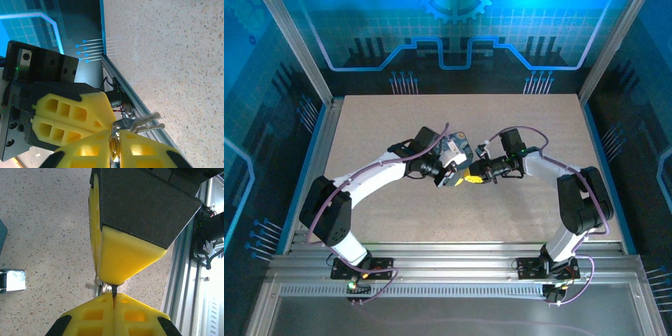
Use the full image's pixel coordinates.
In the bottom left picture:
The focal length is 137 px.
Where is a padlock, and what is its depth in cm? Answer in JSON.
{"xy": [13, 280], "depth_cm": 16.9}
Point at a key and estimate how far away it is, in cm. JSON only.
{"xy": [113, 290], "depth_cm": 9.0}
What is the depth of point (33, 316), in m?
0.186
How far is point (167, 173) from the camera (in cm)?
6.3
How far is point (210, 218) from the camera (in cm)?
35.6
